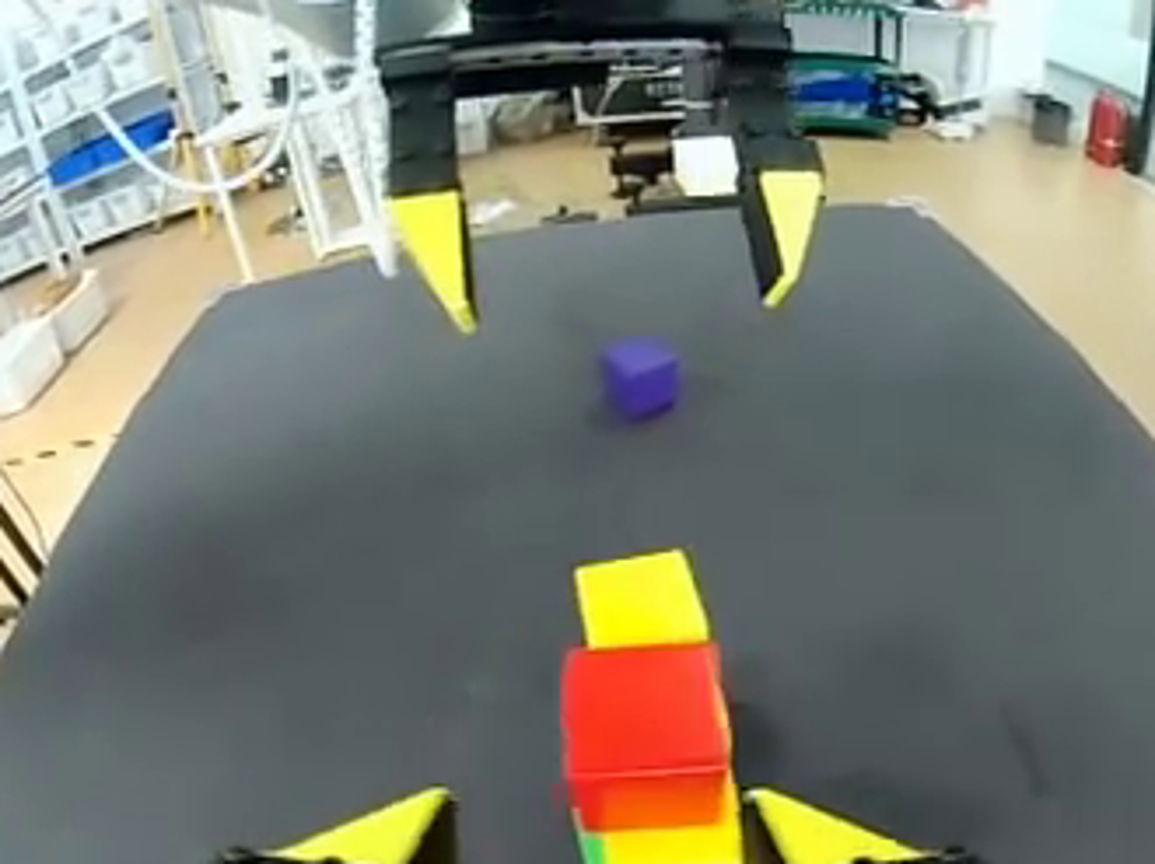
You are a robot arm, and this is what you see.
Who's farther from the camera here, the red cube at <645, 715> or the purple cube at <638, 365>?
the purple cube
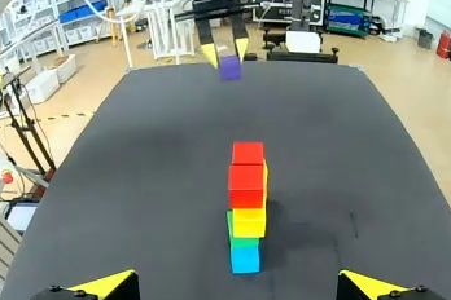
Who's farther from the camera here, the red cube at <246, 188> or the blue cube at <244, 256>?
the blue cube
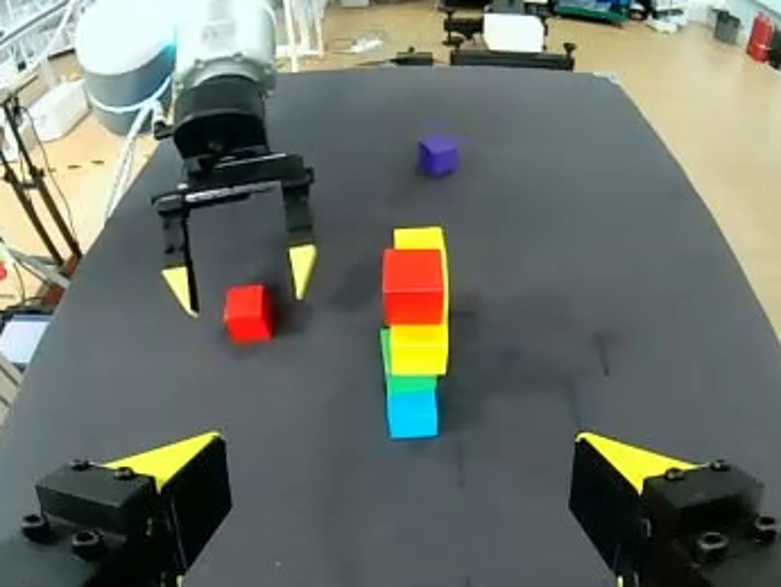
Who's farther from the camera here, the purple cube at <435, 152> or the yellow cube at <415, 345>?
the purple cube
